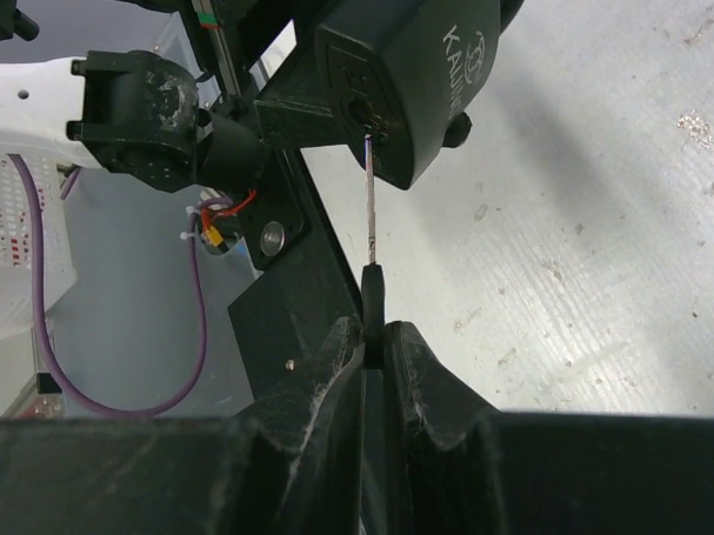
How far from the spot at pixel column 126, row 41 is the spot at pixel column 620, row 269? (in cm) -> 63.8
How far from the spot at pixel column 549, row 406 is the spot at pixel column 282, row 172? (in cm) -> 28.5
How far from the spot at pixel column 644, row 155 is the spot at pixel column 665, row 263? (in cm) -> 5.9
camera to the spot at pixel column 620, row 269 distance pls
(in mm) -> 260
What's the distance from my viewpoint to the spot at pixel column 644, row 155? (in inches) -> 10.2
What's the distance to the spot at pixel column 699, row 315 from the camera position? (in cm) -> 23.4
